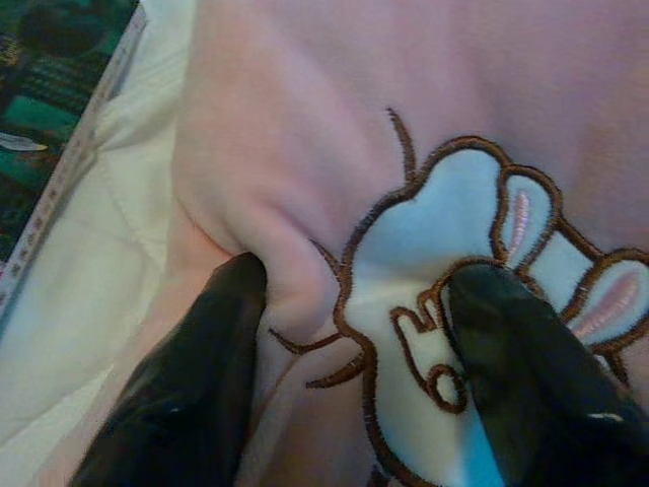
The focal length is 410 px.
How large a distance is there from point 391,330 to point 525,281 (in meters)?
0.034

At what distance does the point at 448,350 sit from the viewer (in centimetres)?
9.5

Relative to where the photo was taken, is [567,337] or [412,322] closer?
[567,337]

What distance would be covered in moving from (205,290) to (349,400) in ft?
0.131

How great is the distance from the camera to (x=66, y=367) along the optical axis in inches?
5.11

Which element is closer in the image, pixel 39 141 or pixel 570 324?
pixel 570 324

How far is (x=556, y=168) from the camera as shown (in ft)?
0.302

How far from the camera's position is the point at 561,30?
3.19 inches

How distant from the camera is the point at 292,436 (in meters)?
0.084

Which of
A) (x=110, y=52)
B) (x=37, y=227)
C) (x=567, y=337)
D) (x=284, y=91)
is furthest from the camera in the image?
(x=110, y=52)

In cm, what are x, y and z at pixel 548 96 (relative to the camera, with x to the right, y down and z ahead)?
(4.7, -3.1, 8.7)

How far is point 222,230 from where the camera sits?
9.4 centimetres

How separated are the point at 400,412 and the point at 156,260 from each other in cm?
9.8

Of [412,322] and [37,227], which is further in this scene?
[37,227]

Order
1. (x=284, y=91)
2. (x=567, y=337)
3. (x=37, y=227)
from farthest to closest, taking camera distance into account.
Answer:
(x=37, y=227), (x=284, y=91), (x=567, y=337)

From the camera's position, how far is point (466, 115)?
9.2cm

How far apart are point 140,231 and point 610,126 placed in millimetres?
143

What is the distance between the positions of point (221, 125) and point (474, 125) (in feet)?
0.182

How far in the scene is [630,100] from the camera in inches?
3.26

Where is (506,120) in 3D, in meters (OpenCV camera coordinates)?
(0.040, -0.028, 0.091)

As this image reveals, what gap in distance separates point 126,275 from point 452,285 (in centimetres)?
10.9

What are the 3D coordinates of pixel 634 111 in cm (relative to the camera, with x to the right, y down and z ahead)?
(6.2, -2.7, 8.3)

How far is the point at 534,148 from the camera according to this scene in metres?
0.091
